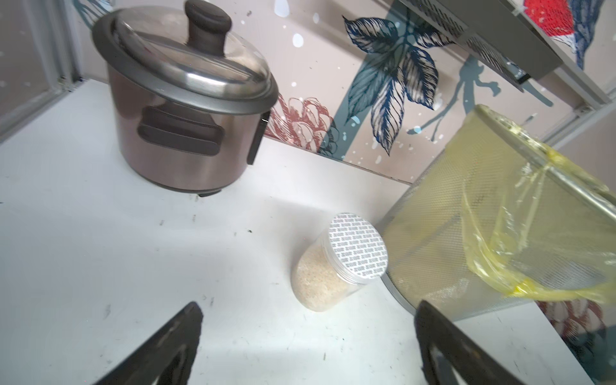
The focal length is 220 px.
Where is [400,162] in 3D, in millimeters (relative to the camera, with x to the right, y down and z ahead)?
(306, -79, 701)

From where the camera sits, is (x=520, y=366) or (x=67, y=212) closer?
(x=67, y=212)

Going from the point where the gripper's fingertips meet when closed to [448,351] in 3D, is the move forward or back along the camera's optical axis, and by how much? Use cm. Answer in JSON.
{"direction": "back", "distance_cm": 2.2}

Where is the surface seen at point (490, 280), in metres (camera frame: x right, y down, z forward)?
(0.226, 0.106, 0.265)

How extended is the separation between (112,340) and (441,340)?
284 mm

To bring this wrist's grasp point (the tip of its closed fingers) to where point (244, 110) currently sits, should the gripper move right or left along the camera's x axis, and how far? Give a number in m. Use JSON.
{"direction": "left", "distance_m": 0.072}

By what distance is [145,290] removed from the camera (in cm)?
24.4

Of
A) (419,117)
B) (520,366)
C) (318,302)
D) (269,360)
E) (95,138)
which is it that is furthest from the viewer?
(419,117)

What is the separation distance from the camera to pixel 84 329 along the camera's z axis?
0.205 metres

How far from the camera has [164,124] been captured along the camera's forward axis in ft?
0.717

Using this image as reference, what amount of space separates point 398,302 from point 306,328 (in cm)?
19.2

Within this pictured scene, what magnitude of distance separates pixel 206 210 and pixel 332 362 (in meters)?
0.268

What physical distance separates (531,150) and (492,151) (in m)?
0.034

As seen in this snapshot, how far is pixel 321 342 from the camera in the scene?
0.290m

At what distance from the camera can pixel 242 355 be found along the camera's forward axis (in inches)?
9.63

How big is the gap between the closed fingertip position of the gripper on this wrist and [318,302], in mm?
218

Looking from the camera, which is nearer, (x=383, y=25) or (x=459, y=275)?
(x=459, y=275)

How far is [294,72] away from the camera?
49.1 cm

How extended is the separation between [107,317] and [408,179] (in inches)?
31.17

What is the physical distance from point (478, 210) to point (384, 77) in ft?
1.251

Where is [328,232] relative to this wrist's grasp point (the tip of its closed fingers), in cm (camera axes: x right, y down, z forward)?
(2.5, -0.2, 15.9)

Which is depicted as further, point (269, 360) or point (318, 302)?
point (318, 302)

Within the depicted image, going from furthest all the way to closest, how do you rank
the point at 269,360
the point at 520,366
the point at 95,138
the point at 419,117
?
the point at 419,117, the point at 520,366, the point at 95,138, the point at 269,360

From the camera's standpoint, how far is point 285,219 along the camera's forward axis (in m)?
0.395

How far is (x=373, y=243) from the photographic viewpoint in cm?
27.3

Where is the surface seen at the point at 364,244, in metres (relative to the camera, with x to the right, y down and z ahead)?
(0.070, 0.064, 0.263)

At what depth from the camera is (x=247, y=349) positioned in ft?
0.820
